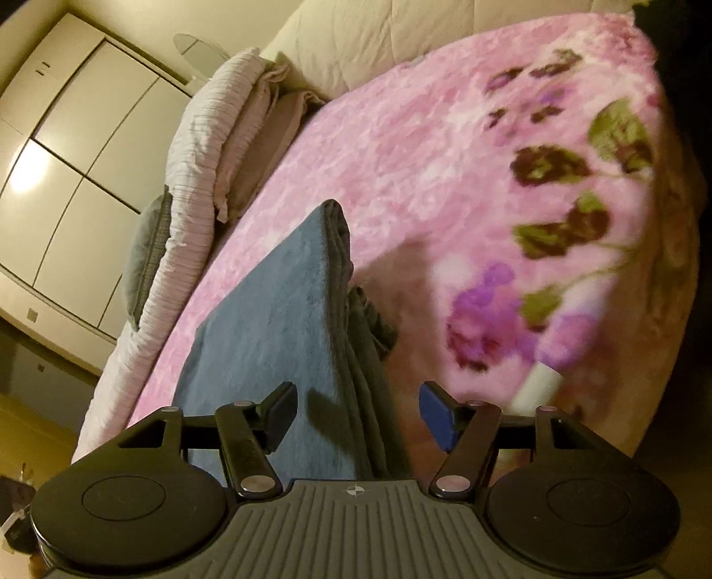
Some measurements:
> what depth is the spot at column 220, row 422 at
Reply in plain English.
The camera sees the spot at column 220, row 422 at a depth of 8.2 cm.
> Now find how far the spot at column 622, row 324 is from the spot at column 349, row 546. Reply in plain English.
The 3D distance between the spot at column 349, row 546 and the spot at column 622, row 324 comes to 15.9 cm.
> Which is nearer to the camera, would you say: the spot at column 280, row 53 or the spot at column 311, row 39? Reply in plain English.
Looking at the spot at column 280, row 53 and the spot at column 311, row 39, what sits nearer the lens is the spot at column 311, row 39.
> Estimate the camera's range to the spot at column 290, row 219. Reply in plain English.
The picture puts the spot at column 290, row 219 at a depth of 53.9 cm.
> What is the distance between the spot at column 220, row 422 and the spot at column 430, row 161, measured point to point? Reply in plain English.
The distance from the spot at column 220, row 422 to the spot at column 430, row 161 is 30.3 cm.
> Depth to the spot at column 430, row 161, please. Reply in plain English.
The camera's distance to the spot at column 430, row 161 comes out to 30.2 cm.
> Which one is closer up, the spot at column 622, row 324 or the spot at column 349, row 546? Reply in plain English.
Between the spot at column 622, row 324 and the spot at column 349, row 546, the one more in the foreground is the spot at column 349, row 546.
